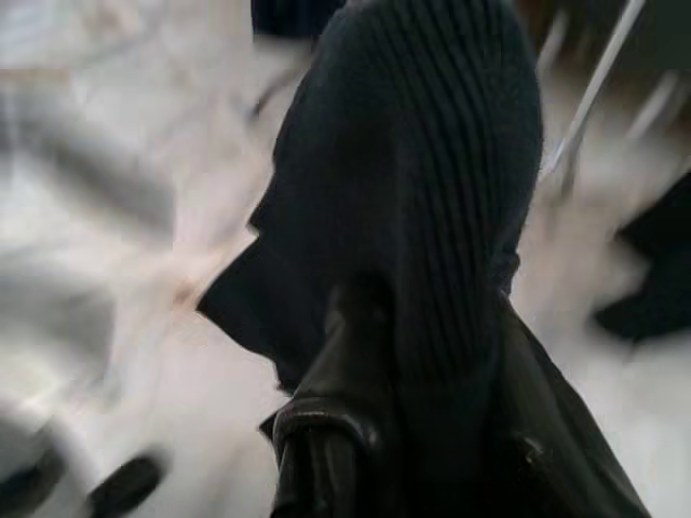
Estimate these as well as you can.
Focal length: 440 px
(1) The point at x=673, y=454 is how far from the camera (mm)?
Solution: 821mm
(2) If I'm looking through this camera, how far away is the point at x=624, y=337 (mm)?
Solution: 875mm
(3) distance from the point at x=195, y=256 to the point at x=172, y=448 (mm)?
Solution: 388mm
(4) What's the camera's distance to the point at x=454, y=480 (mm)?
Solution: 61mm
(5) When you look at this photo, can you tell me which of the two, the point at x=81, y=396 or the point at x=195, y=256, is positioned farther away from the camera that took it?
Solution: the point at x=195, y=256
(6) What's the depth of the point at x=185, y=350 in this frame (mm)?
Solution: 851mm
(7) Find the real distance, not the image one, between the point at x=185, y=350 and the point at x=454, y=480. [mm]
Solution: 873mm
